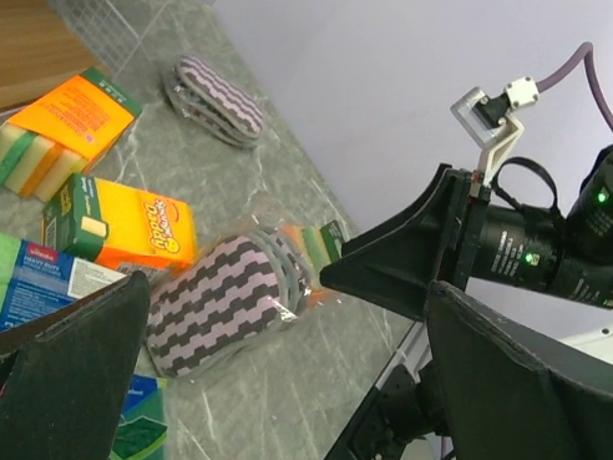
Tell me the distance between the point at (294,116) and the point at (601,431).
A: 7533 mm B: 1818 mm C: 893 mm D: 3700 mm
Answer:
C
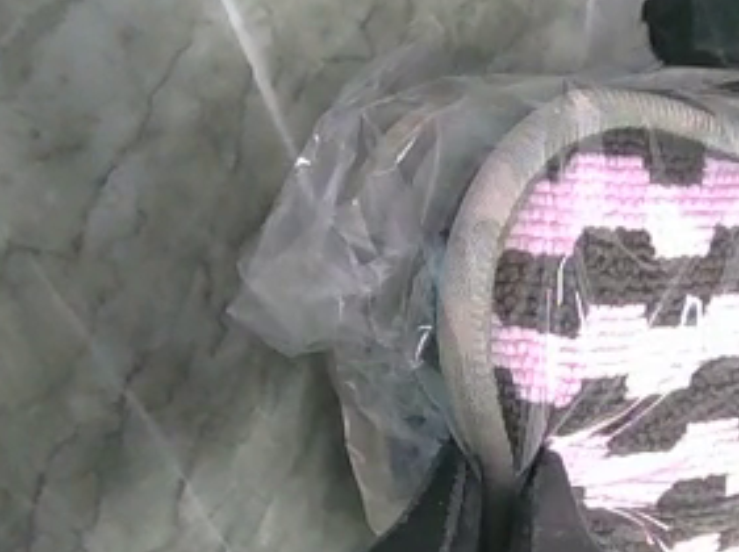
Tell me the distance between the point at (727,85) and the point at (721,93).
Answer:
15 mm
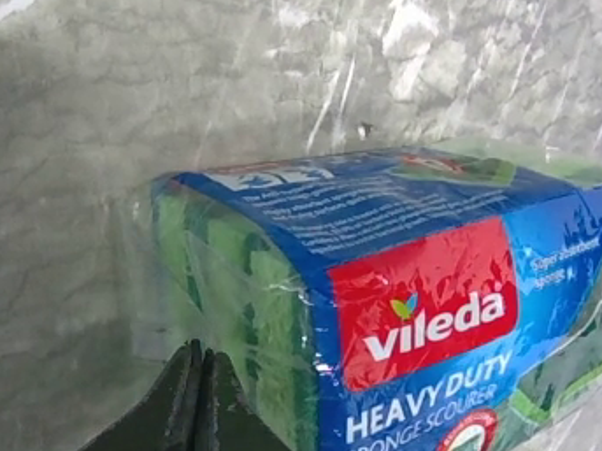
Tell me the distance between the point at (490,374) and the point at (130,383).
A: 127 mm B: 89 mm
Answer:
B
